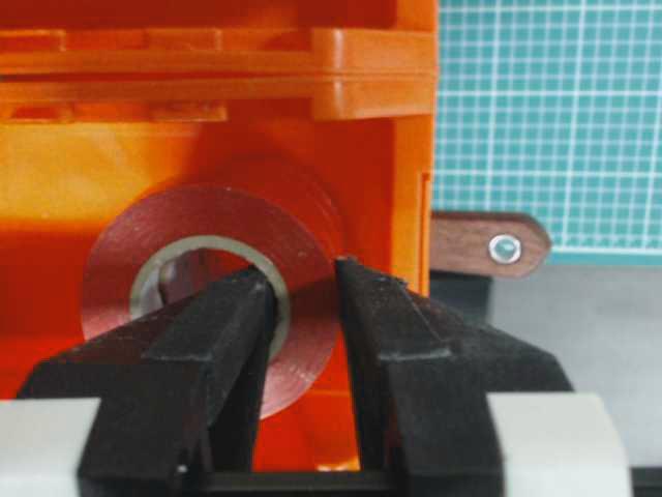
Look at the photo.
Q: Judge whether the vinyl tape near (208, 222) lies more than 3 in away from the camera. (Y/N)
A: Y.
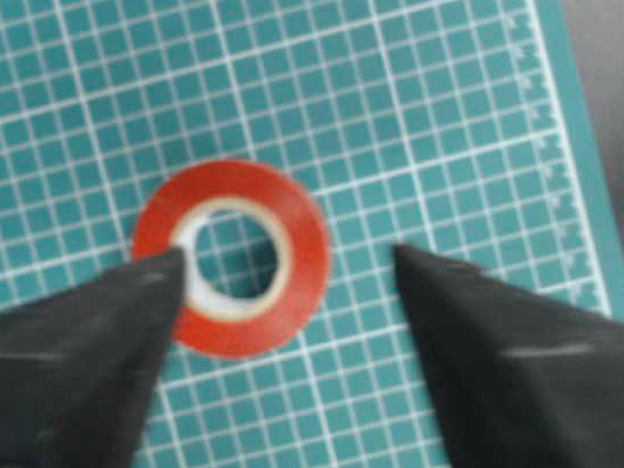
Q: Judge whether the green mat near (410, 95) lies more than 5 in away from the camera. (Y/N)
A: Y.
